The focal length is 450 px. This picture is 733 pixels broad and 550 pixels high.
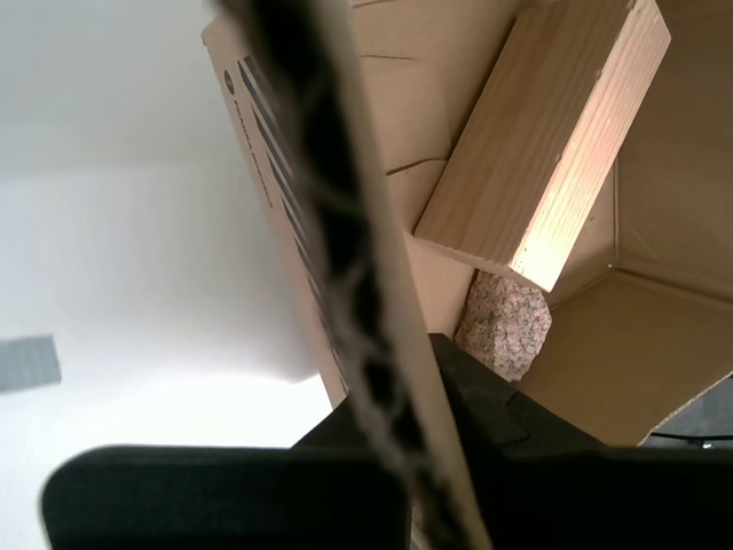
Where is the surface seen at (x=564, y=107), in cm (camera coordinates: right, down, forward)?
(6.6, -6.2, 16.2)

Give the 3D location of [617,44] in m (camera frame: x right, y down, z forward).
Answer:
(0.083, -0.083, 0.158)

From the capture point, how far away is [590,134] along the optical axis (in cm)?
16.3

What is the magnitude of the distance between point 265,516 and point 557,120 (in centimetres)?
16.4

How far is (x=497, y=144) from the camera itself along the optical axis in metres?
0.17

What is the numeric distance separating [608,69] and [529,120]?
0.101ft

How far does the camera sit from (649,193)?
0.845ft

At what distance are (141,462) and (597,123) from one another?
0.18 metres

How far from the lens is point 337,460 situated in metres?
0.03

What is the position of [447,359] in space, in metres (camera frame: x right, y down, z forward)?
(0.013, 0.015, 0.087)

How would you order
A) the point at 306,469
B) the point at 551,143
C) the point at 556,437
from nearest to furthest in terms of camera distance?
the point at 306,469 < the point at 556,437 < the point at 551,143

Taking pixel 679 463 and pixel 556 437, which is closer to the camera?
pixel 679 463

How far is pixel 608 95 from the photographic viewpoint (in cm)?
16.4

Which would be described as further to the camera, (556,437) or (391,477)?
(556,437)

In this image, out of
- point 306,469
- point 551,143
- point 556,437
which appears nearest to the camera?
point 306,469

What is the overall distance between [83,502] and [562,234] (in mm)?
169

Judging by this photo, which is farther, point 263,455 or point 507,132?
point 507,132

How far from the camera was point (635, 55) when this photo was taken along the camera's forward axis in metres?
0.17

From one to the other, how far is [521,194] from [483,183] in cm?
1.6

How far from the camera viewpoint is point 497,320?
21.0 cm

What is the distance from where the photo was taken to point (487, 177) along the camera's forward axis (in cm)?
17.2

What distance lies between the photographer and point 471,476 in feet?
0.22
